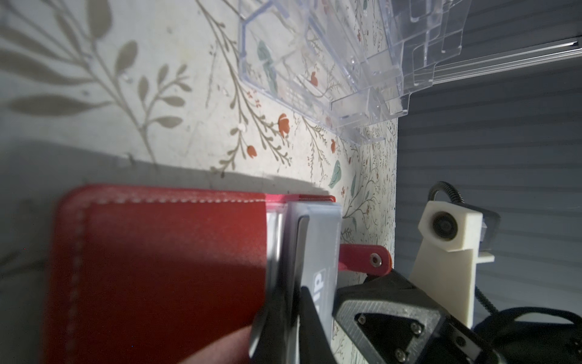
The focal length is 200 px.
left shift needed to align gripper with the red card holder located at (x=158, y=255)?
yes
